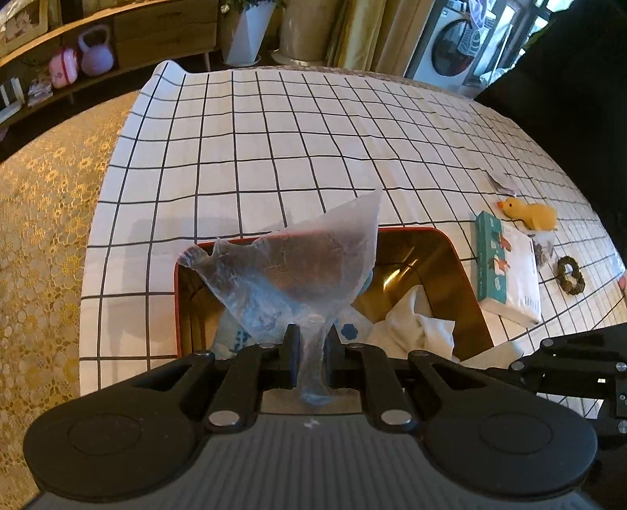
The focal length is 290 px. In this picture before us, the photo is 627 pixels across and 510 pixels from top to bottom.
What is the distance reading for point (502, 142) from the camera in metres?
0.457

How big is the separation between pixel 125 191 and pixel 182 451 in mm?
258

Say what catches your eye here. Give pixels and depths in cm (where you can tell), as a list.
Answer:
- teal-and-white tissue pack (506, 271): 24.5 cm
- crumpled clear plastic bag (298, 271)
- dark scrunchie (571, 273)
- bunched white cloth (412, 326)
- black-gridded white tablecloth (274, 137): 30.8 cm
- yellow plush duck (529, 214): 31.4 cm

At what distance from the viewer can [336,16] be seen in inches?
45.56

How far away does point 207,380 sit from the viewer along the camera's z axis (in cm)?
7.9

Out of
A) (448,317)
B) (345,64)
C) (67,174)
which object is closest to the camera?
(448,317)

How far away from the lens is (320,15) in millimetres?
1142

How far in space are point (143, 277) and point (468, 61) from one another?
232.2 cm

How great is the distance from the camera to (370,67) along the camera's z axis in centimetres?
138.2

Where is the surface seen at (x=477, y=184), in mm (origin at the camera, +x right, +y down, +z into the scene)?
(228, -105, 347)

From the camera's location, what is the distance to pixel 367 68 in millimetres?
1361

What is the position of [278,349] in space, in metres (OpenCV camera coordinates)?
(-0.012, 0.031, 0.099)

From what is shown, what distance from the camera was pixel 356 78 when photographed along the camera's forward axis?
1.445 ft

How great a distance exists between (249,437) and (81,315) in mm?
192

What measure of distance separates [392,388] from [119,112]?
0.432m

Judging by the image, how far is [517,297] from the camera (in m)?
0.233

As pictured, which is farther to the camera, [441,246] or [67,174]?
[67,174]

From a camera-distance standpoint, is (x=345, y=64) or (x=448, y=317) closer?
(x=448, y=317)
